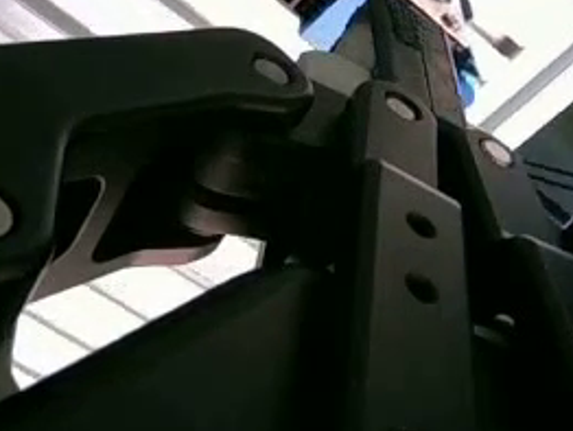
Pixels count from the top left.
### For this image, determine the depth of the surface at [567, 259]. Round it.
10 cm.

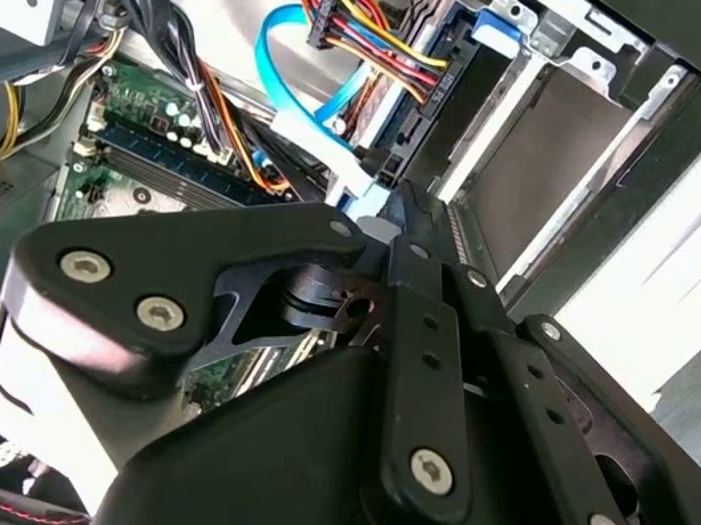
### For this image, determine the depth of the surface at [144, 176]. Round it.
35 cm.

